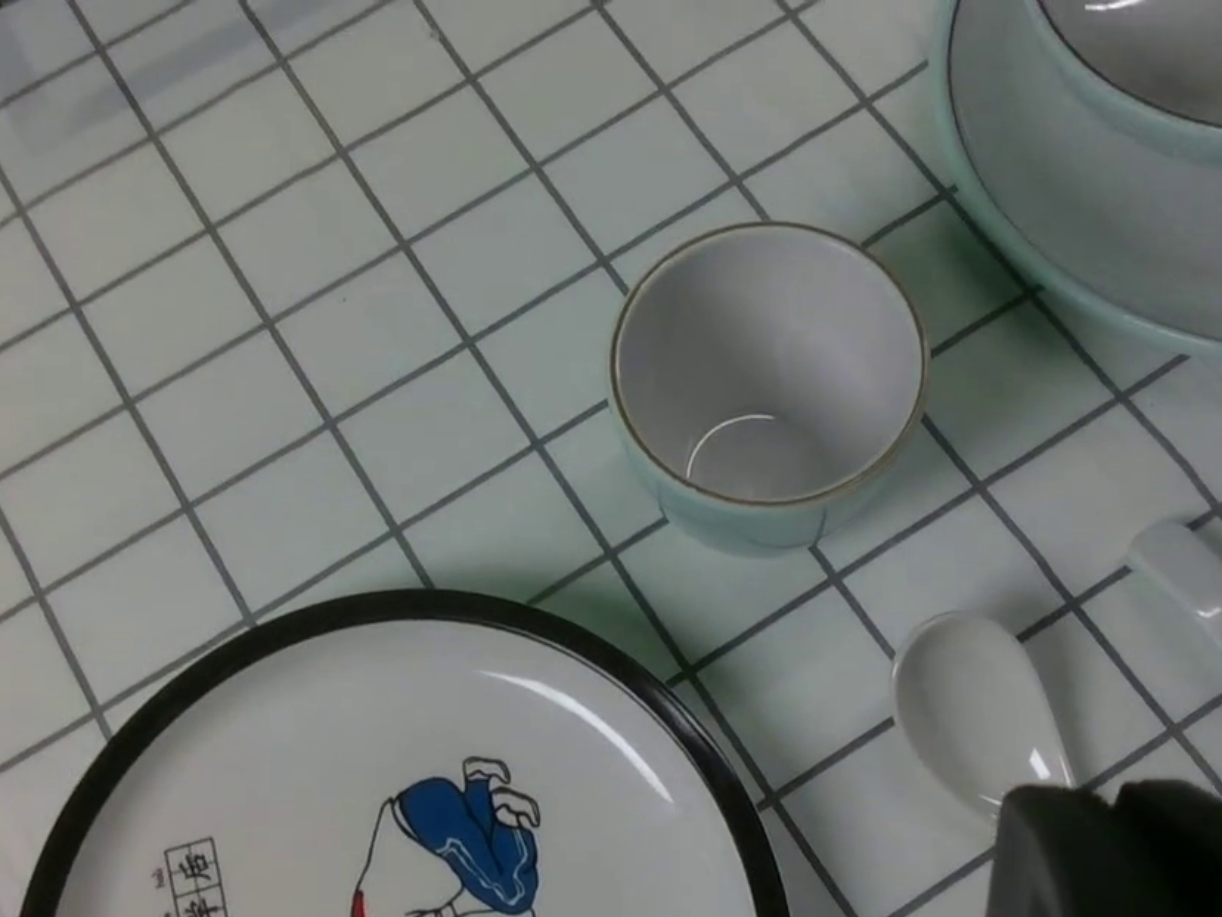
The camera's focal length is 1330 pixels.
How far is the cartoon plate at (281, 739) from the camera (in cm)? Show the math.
Physical span ≈ 17.8 cm
Edges: (53, 826), (760, 826)
Apparent span = 760 − 53 = 707 px
Distance from the camera = focal length × physical span / apparent span = 1330 × 17.8 / 707 = 33.5 cm
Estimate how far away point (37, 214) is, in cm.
42.8
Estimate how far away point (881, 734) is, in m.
0.352
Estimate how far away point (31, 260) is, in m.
0.423
